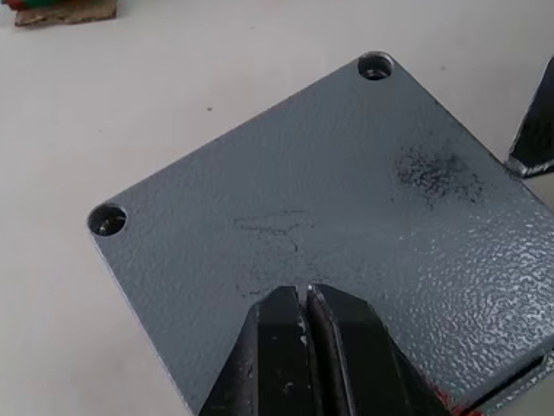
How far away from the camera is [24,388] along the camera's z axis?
156mm

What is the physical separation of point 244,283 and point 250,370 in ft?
0.125

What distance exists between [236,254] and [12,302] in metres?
0.097

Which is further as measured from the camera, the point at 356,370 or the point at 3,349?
the point at 3,349

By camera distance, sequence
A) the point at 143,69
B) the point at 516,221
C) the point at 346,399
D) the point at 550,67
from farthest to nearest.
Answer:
the point at 143,69
the point at 550,67
the point at 516,221
the point at 346,399

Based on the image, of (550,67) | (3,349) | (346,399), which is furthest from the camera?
(3,349)

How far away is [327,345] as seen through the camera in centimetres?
8.0

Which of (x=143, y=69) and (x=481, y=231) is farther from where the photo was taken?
(x=143, y=69)

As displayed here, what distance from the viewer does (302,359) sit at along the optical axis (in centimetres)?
7.1

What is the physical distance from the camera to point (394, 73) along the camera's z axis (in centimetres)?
12.8

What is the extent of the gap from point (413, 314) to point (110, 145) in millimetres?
136

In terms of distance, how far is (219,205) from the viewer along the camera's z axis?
0.384 ft

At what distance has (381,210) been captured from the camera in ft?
0.366

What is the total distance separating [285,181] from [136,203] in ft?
0.101

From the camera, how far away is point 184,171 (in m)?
0.122

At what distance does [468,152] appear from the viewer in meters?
0.117

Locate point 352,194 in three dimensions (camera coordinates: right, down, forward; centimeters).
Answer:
(1.5, -0.2, 11.4)

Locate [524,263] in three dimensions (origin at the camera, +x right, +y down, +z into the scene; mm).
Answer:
(43, 10, 102)

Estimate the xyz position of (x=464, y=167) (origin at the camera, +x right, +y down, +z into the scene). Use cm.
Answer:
(3.7, -0.8, 11.5)

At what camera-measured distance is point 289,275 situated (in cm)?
10.8

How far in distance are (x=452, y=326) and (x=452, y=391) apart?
11 millimetres

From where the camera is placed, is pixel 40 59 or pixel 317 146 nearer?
pixel 317 146
